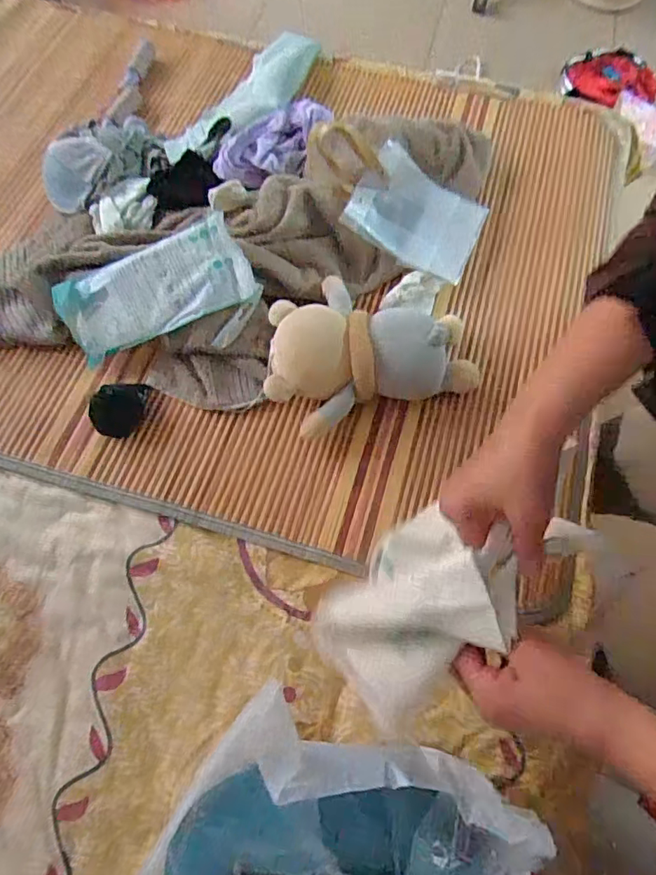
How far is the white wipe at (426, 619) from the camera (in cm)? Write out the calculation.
Endpoints: (331, 661), (509, 534)
Actual size ~ 17.2 cm
Size in the image = sqrt((509 - 331)**2 + (661 - 534)**2) = 219 px
Focal length ~ 520 px
Distance = focal length * actual size / size in the image = 520 * 17.2 / 219 = 40.8 cm
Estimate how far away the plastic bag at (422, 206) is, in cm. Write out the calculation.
Endpoints: (361, 178), (470, 257)
Actual size ~ 20.3 cm
Size in the image = sqrt((470 - 361)**2 + (257 - 178)**2) = 135 px
Distance = focal length * actual size / size in the image = 520 * 20.3 / 135 = 78.2 cm
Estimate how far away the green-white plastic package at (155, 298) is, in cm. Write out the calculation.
Endpoints: (70, 332), (243, 252)
Actual size ~ 25.5 cm
Size in the image = sqrt((243 - 70)**2 + (332 - 252)**2) = 191 px
Distance = focal length * actual size / size in the image = 520 * 25.5 / 191 = 69.4 cm
